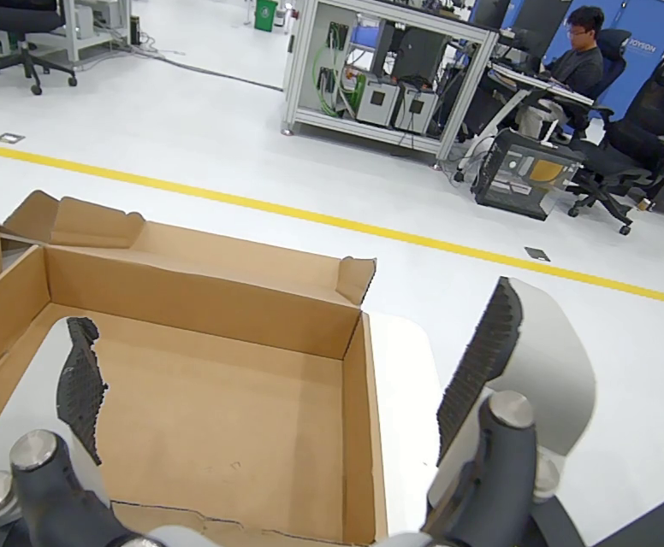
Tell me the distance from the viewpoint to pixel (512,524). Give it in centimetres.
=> 6.9 cm
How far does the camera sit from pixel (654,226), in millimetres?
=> 3021 mm
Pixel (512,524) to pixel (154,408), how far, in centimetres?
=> 32.4 cm
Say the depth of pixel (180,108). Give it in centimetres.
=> 270.6 cm
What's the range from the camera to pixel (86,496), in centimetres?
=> 6.7 cm
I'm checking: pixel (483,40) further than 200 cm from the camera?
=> Yes
